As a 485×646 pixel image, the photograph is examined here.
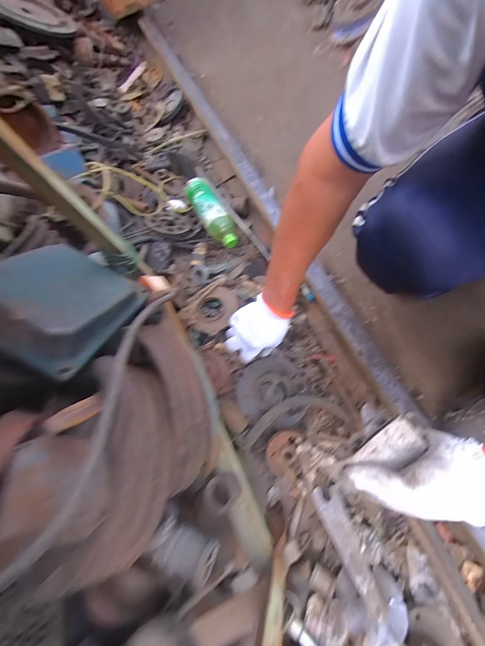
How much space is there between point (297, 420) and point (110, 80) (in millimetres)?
1298

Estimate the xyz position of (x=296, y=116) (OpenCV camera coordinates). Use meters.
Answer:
(0.171, -0.657, 0.848)

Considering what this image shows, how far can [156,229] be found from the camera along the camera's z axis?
2.165 feet

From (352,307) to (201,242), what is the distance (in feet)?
1.337

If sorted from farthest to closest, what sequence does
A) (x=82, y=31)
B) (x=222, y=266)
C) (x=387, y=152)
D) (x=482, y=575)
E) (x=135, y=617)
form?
(x=82, y=31)
(x=222, y=266)
(x=482, y=575)
(x=135, y=617)
(x=387, y=152)

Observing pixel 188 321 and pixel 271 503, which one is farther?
pixel 188 321

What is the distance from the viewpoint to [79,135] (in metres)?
0.703

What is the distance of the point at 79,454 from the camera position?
0.768 feet

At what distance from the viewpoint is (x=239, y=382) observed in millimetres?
554

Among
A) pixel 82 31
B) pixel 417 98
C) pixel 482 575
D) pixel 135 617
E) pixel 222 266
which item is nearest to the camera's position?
pixel 417 98

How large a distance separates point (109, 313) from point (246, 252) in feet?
1.414

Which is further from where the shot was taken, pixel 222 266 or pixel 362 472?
pixel 222 266

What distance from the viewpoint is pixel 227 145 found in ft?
2.534

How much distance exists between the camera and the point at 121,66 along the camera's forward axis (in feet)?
3.276

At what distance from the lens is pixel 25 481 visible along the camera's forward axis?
7.96 inches

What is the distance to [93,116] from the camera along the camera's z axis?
2.873ft

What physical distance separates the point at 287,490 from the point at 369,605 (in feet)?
0.575

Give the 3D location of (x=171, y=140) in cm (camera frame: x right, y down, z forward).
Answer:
(-22.7, -58.5, 85.1)

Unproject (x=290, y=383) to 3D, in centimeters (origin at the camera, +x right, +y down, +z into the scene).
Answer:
(9.8, 12.3, 54.6)

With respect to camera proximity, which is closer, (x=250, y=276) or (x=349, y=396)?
(x=349, y=396)

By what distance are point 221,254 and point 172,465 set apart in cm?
52.1

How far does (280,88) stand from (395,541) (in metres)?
1.338

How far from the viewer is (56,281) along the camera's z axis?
0.334 m
